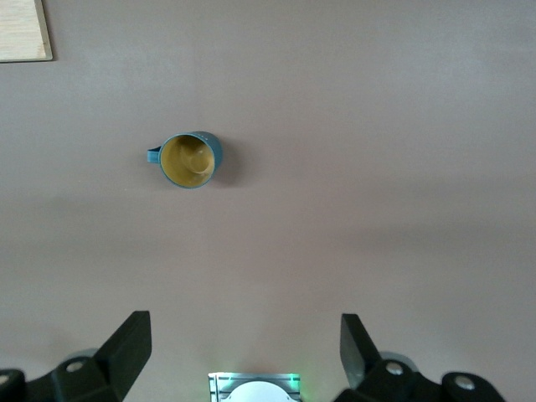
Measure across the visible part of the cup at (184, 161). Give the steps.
True span ≈ 10.6 cm
Opposite edges: (164, 173), (220, 142)
Span in the image = √((220 − 164)² + (173 − 142)²) = 64 px
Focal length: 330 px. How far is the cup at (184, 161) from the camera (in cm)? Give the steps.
Distance = focal length × true span ÷ span in the image = 330 × 10.6 ÷ 64 = 54.7 cm
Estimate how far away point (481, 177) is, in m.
0.558
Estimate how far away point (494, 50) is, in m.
0.503
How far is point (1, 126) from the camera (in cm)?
55.6
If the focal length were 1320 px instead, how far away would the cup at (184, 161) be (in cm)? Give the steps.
Distance = focal length × true span ÷ span in the image = 1320 × 10.6 ÷ 64 = 218.6 cm
